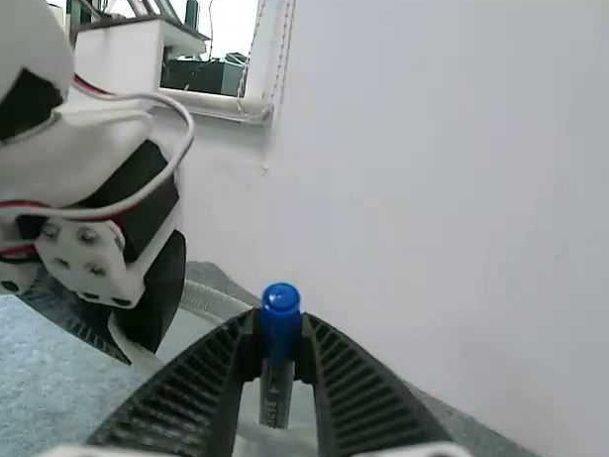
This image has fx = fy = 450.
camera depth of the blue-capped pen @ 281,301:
12.1 centimetres
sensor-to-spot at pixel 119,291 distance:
13.1 centimetres
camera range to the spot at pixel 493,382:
43.3 centimetres
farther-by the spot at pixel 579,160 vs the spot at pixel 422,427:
28.9 centimetres
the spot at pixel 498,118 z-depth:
41.2 centimetres
